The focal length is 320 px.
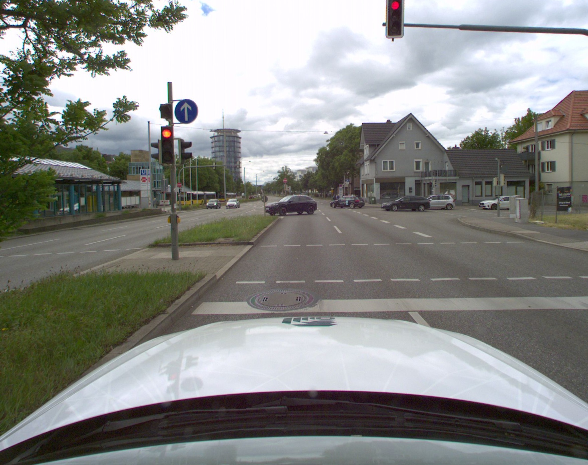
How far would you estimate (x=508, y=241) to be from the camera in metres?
10.1

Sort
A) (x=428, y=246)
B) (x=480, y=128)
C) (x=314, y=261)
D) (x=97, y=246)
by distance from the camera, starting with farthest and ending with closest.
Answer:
(x=480, y=128) → (x=97, y=246) → (x=428, y=246) → (x=314, y=261)

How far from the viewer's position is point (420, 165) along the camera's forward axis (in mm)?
42456

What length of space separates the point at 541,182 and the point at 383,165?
21281 mm

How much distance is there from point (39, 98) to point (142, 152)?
7128 centimetres

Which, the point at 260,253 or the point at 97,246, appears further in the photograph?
the point at 97,246

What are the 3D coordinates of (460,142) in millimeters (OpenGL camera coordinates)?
(26949, 14290, -49803)

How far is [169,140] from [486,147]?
2060 inches

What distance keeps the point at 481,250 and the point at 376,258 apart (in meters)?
3.13

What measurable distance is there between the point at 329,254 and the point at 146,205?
31.3 m

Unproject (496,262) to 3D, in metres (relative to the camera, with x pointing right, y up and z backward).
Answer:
(4.47, -0.64, -7.07)

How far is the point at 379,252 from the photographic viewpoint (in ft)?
28.4

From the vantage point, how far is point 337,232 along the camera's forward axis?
43.2ft

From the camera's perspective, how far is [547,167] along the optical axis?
4141cm

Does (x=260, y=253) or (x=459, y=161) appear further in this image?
(x=459, y=161)

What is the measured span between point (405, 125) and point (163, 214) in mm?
32114

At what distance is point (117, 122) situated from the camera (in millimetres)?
3740

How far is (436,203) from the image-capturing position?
32.8 m

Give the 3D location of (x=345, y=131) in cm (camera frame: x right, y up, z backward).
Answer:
(995, 1932, -6024)

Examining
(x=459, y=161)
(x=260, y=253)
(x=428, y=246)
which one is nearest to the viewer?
(x=260, y=253)

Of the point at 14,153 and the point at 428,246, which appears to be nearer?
the point at 14,153

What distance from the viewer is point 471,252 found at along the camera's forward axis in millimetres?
8367

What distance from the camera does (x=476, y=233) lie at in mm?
12233
